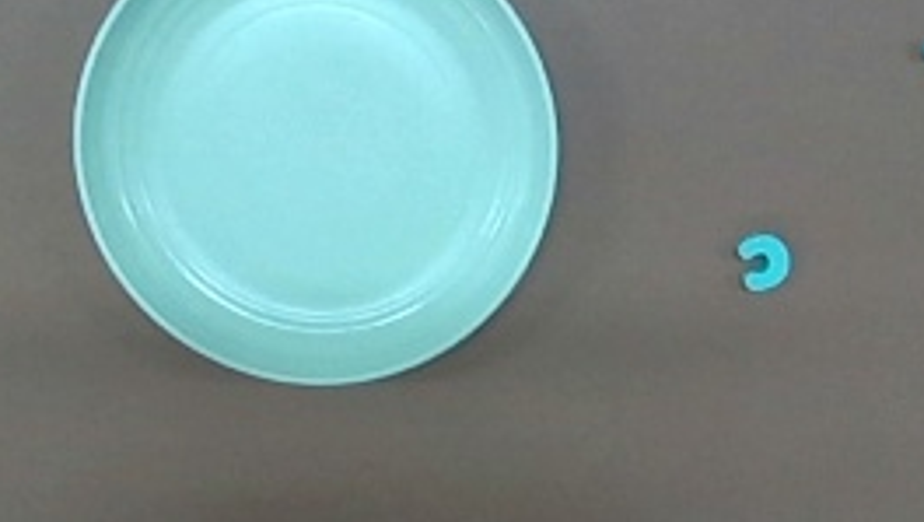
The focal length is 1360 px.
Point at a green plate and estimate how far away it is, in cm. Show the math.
Pixel: (313, 99)
Endpoints: (75, 145), (554, 145)
Size in pixels = 554 - 75 = 479 px
Real size: about 19.6 cm
Depth = focal length * real size / size in pixels = 1360 * 19.6 / 479 = 55.6 cm
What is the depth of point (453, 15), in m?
0.56
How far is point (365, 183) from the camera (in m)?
0.58
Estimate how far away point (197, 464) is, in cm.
61.5
